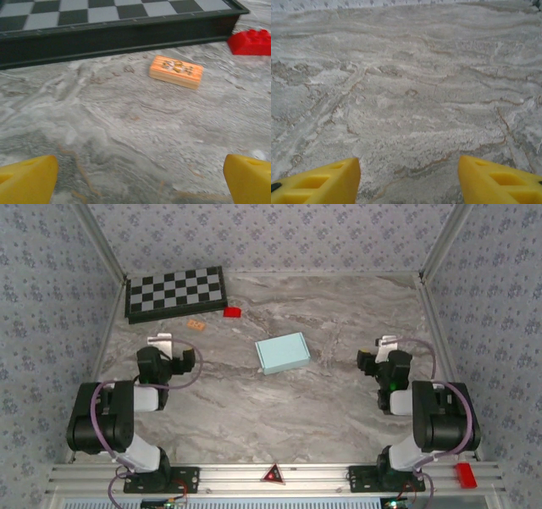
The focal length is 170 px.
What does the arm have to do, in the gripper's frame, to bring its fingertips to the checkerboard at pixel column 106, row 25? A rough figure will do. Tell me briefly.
You'd move 4 centimetres left, 7 centimetres up and 16 centimetres forward.
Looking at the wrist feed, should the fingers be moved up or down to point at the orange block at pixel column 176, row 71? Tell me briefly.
The answer is up.
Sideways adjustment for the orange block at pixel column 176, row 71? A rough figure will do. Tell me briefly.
Estimate: 4 centimetres right.
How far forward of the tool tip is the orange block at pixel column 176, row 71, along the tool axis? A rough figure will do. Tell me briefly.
Roughly 12 centimetres.
